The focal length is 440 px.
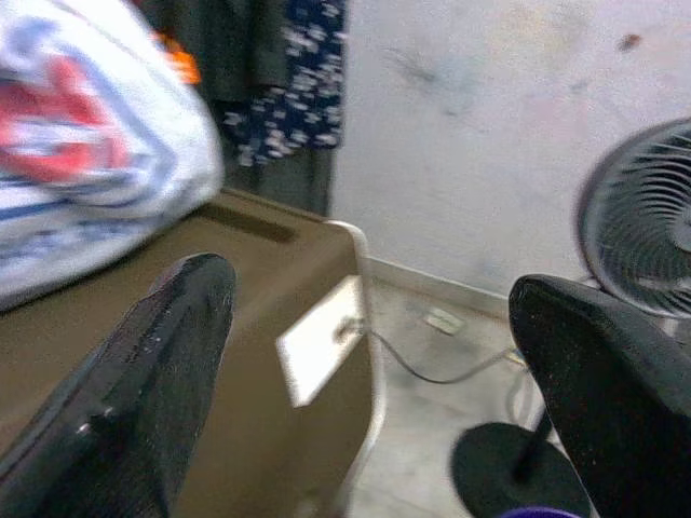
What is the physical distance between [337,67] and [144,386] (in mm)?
1121

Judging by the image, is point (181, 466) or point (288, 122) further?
point (288, 122)

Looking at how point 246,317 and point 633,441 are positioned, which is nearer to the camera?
point 633,441

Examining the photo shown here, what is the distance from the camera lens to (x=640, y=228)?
56.9 cm

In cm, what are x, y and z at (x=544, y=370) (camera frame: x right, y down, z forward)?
(4.0, 2.3, 8.8)

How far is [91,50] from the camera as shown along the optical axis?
0.841 ft

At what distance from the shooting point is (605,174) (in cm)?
55.3

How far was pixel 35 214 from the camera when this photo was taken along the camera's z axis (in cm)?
22.6

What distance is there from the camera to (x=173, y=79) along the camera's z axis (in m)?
0.326

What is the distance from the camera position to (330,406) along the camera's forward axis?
1.020 feet

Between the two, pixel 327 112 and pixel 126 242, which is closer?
pixel 126 242

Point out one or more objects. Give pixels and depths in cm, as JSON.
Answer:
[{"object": "brown cabinet", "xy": [270, 291], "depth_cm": 26.1}]

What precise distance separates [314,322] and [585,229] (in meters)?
0.453

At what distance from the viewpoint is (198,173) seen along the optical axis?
0.329m

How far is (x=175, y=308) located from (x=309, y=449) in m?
0.249

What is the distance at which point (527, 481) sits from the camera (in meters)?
0.904

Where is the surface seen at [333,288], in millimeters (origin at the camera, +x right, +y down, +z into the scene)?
(-10, 21, 308)

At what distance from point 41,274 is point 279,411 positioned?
0.151m
